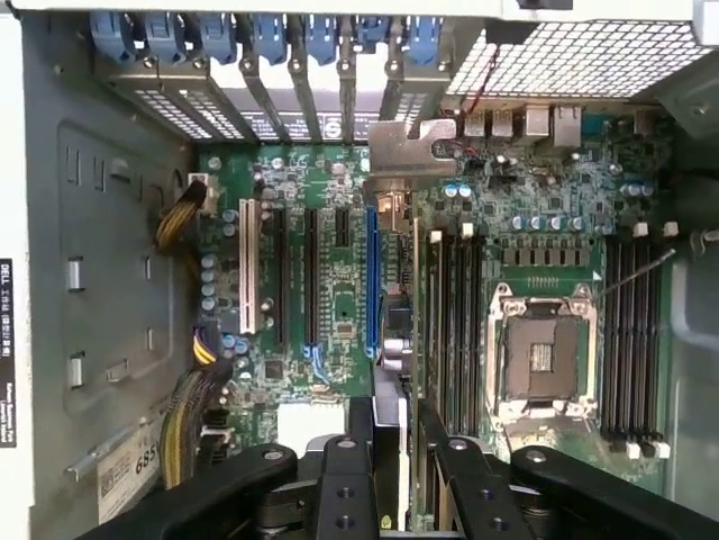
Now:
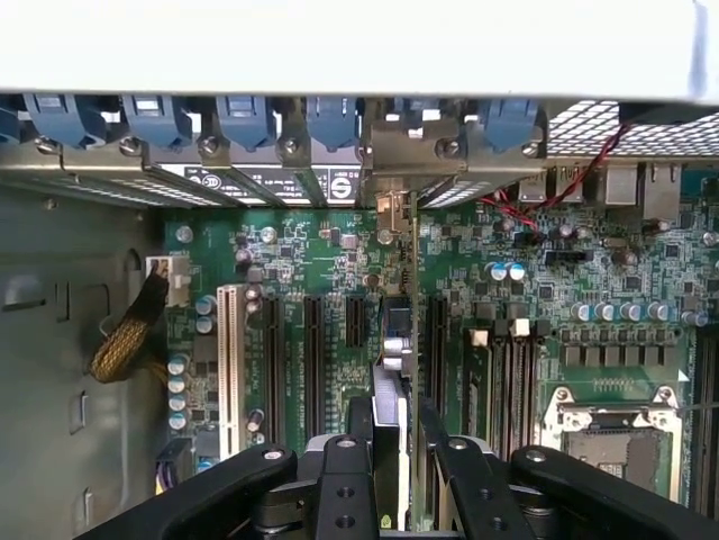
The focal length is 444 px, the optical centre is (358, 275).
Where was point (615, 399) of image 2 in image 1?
[544, 293]
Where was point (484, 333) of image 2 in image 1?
[439, 232]
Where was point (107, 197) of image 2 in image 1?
[168, 120]
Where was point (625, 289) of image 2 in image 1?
[550, 207]
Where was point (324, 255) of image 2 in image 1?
[319, 180]
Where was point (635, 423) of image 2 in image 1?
[559, 311]
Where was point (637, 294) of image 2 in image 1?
[560, 211]
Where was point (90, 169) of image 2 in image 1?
[174, 78]
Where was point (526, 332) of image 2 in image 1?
[470, 232]
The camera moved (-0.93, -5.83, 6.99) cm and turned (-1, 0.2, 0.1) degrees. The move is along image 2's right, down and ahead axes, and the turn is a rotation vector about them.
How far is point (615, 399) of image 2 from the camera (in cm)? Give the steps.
In image 1: (544, 293)
Lens distortion: small
Corrected for the turn = (544, 293) rotated by (1, -0.2, -0.1) degrees = (542, 285)
Shift in y = 285 - 399 = -114 px
Pixels from centre = 285 - 275 = 10 px
Depth = (focal length · move down - pixels from centre · move ahead) / shift = (444 · (-5.83) - 10 · 6.99) / (-114) = (-2588.52 - 69.9) / (-114) = -2658.42 / (-114) = 23.3 cm
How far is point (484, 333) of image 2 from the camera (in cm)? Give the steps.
In image 1: (439, 232)
Lens distortion: small
Corrected for the turn = (439, 232) rotated by (1, -0.2, -0.1) degrees = (437, 224)
Shift in y = 224 - 333 = -109 px
Pixels from centre = 224 - 275 = -51 px
Depth = (focal length · move down - pixels from centre · move ahead) / shift = (444 · (-5.83) - (-51) · 6.99) / (-109) = (-2588.52 - (-356.49)) / (-109) = -2232.03 / (-109) = 20.5 cm
